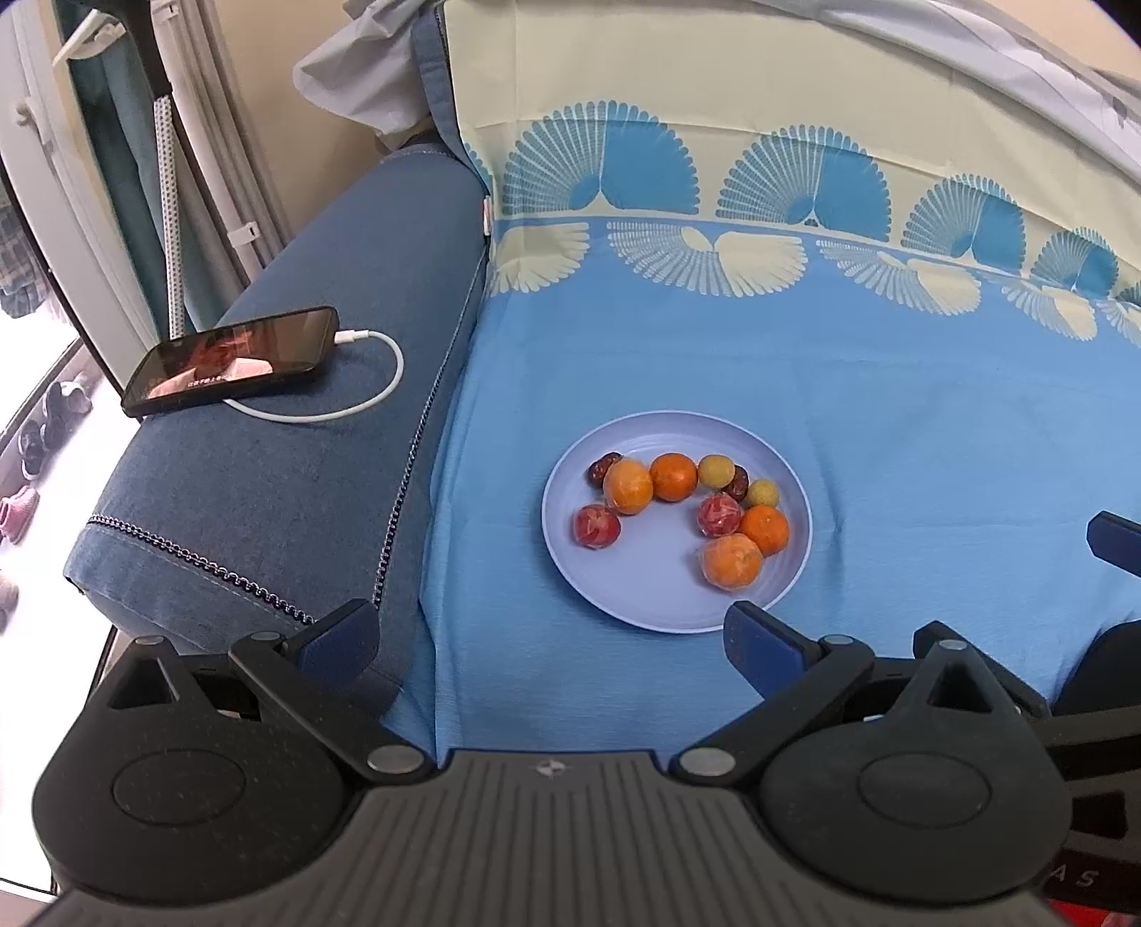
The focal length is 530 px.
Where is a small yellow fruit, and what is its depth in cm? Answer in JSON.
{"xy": [714, 471], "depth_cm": 38.1}
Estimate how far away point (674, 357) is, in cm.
52.6
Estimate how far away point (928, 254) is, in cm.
61.7
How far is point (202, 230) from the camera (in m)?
0.643
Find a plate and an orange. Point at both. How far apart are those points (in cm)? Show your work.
Plate: pixel (647, 580), depth ≈ 36.2 cm
Orange: pixel (675, 474), depth ≈ 38.6 cm
Offset in the image plane ≈ 7.8 cm
Depth offset = 38.6 - 36.2 = 2.4 cm
Straight-line distance = √(offset in the image plane² + depth offset²) = √(7.8² + 2.4²) = 8.2 cm
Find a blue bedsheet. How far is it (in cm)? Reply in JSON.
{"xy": [956, 448], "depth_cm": 40.8}
